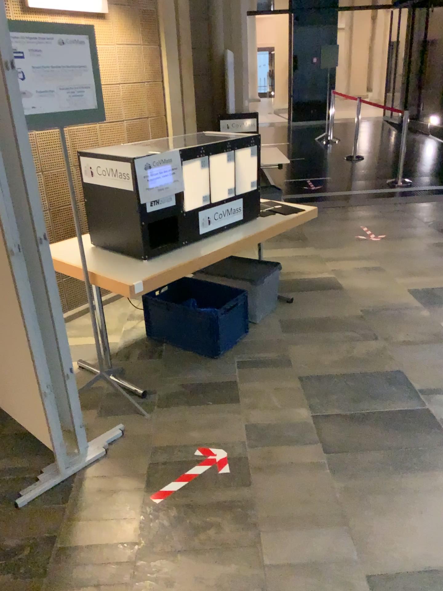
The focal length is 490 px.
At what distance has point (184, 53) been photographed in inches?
156

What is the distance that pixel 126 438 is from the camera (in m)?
2.35

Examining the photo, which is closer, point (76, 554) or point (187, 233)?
point (76, 554)

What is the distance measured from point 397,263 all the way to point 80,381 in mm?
2911

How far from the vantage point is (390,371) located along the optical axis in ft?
9.07

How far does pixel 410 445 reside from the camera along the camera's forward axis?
221 centimetres

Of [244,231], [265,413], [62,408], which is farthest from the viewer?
[244,231]

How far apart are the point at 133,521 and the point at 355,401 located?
1.25 m

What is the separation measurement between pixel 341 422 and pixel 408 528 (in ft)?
2.06

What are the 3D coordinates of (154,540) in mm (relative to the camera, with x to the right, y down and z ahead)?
(-245, 931, 1817)

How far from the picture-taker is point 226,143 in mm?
2861

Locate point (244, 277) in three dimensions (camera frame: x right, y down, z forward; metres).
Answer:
(0.17, -0.08, 3.37)

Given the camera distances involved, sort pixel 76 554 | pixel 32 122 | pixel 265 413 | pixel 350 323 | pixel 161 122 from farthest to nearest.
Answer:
pixel 161 122
pixel 350 323
pixel 265 413
pixel 32 122
pixel 76 554

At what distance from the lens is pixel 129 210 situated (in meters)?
2.43

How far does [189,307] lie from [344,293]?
136 cm

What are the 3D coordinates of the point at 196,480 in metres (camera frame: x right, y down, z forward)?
(-0.10, 0.81, 2.07)

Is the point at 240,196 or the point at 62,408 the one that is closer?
the point at 62,408

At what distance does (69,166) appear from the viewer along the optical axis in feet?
10.4

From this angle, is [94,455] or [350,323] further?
[350,323]

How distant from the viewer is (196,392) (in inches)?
105

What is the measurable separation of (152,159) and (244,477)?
155cm

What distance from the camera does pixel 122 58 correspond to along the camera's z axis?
3520mm

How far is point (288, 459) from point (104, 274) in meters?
1.23
